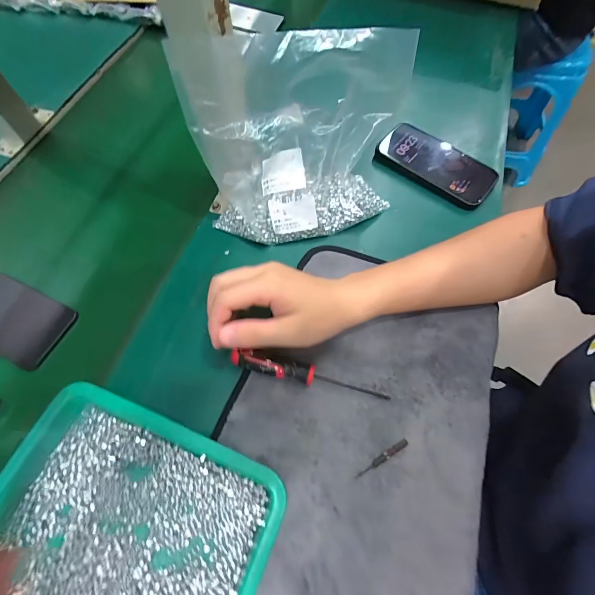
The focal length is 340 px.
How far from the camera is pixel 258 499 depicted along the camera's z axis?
281mm

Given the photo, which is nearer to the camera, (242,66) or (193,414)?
(242,66)

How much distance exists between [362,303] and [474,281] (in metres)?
0.12

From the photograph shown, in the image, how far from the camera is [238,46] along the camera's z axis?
0.27 meters

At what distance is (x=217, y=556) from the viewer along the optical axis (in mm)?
269

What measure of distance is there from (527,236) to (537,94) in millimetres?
1524

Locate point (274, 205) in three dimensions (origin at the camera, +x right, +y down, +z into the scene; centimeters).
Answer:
(-2.4, -9.9, 36.8)

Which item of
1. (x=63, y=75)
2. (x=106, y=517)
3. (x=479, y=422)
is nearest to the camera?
(x=106, y=517)

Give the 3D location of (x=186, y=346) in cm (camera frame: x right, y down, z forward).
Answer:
(-10.5, 4.5, 32.5)

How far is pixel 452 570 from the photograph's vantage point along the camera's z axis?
0.27m

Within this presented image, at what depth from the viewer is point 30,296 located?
37.7 centimetres

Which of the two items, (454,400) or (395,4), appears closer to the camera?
(454,400)

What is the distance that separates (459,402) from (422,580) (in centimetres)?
14.0

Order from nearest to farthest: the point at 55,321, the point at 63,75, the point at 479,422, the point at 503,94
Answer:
the point at 479,422, the point at 55,321, the point at 503,94, the point at 63,75

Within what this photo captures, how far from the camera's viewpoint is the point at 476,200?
1.384ft

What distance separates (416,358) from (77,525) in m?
0.32

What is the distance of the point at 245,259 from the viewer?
0.40m

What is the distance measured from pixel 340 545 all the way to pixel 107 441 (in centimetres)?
21.4

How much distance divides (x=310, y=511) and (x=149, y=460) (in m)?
0.14

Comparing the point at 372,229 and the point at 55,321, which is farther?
the point at 372,229

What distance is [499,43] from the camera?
1.941 ft

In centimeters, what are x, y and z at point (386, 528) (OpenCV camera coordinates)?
(7.1, 18.4, 28.0)

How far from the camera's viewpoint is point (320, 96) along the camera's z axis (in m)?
0.31
